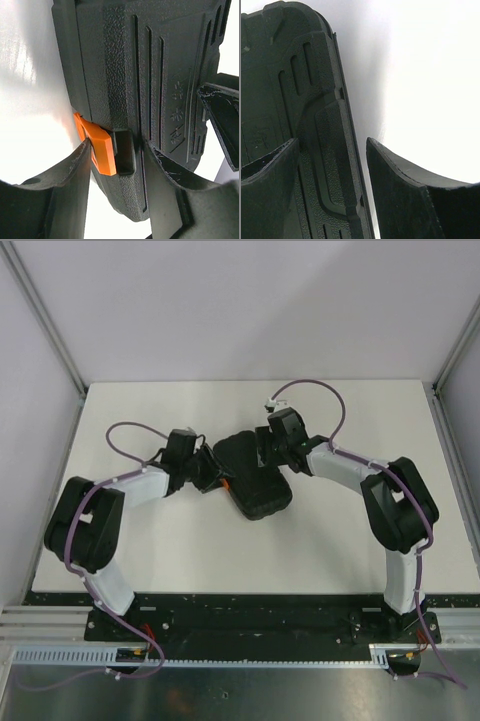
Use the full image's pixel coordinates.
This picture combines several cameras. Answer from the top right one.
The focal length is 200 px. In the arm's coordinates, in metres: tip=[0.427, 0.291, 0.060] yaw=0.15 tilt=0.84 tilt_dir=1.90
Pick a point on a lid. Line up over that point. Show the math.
Lid: at (245, 84)
Where the gripper would land: (330, 142)
Offset right in the picture ≈ -0.070 m
Offset up in the picture ≈ 0.046 m
Picture right, in the arm's axes = (cos(yaw), sin(yaw)) = (cos(0.15), sin(0.15)) = (0.989, 0.149)
Picture up, in the arm's axes = (-sin(yaw), cos(yaw)) = (-0.149, 0.989)
Move = offset right × picture right + offset up × picture up = -0.070 × (0.989, 0.149) + 0.046 × (-0.149, 0.989) = (-0.076, 0.035) m
Target = tip + move = (0.427, 0.291) + (-0.076, 0.035) = (0.351, 0.326) m
Length of the move = √((-0.076)² + 0.035²) = 0.084 m
Lined up before the move (within 0.02 m)? 0.084 ≥ 0.02, so no
